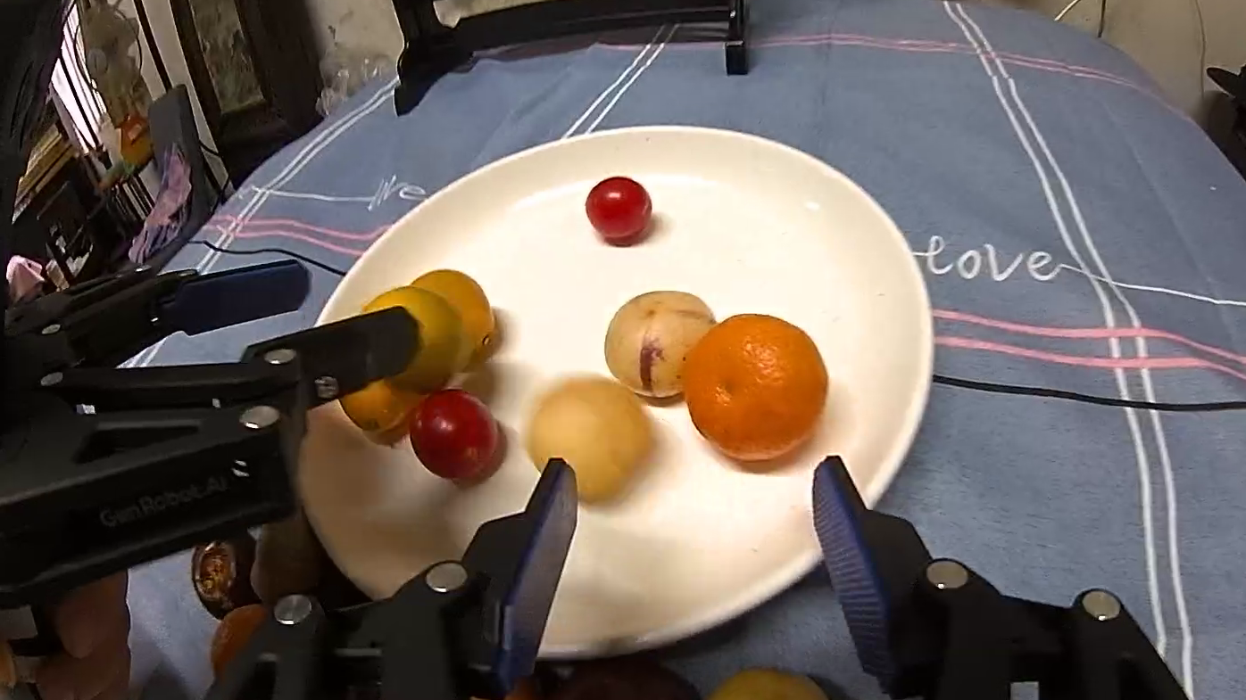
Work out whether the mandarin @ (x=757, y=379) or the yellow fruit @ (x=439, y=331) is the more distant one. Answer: yellow fruit
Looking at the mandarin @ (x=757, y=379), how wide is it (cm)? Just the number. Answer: 4.3
